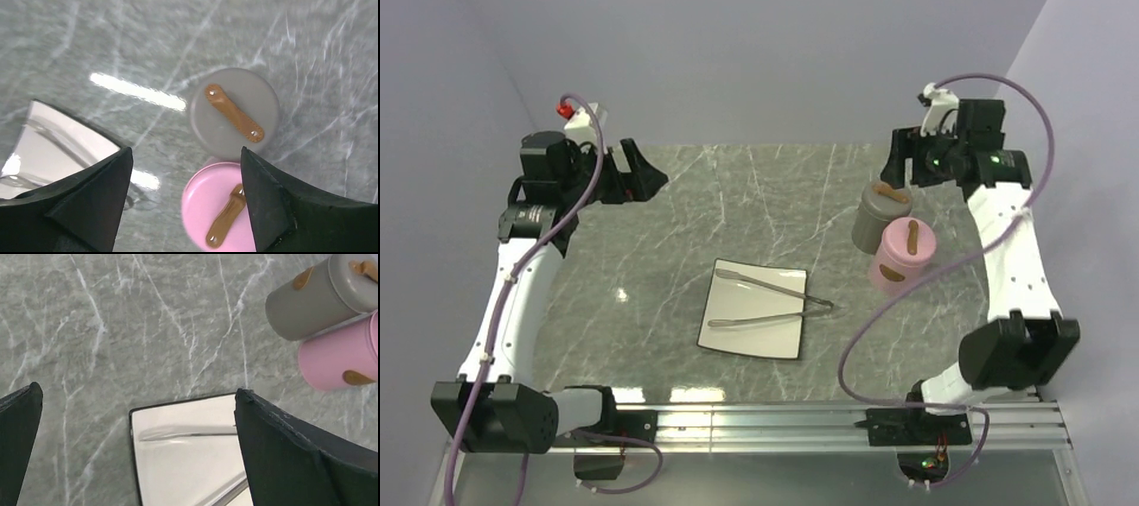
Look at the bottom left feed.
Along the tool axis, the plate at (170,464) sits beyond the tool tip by 9.5 cm.
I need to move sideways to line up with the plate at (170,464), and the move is 3.1 cm to the right.
